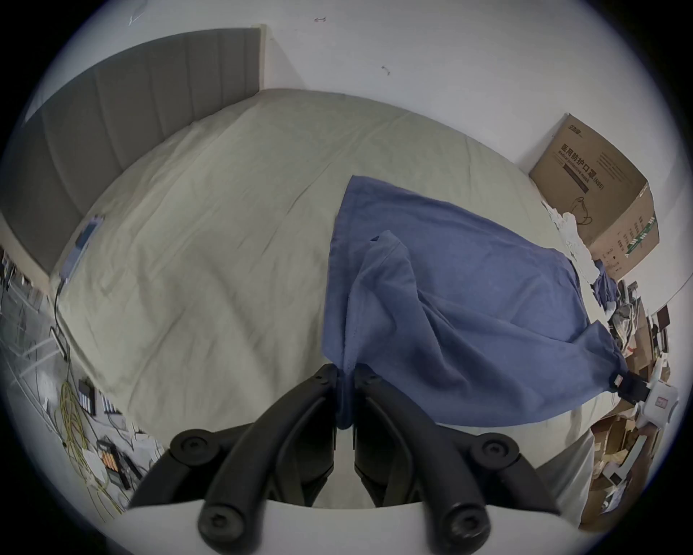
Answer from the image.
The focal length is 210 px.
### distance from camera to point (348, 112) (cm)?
Roughly 51.4 cm from the viewpoint.

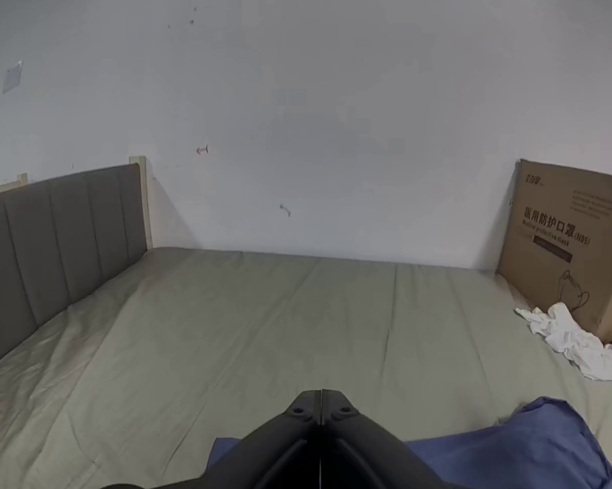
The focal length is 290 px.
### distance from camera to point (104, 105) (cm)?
Roughly 99.1 cm from the viewpoint.

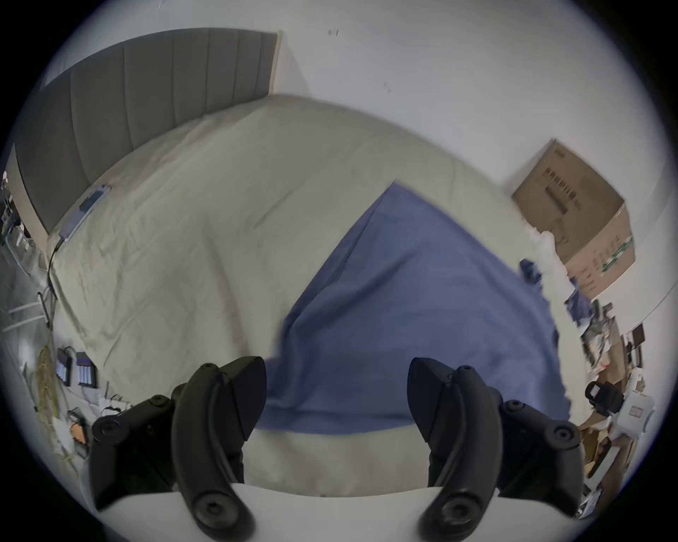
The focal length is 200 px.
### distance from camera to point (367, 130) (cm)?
Roughly 57.5 cm from the viewpoint.

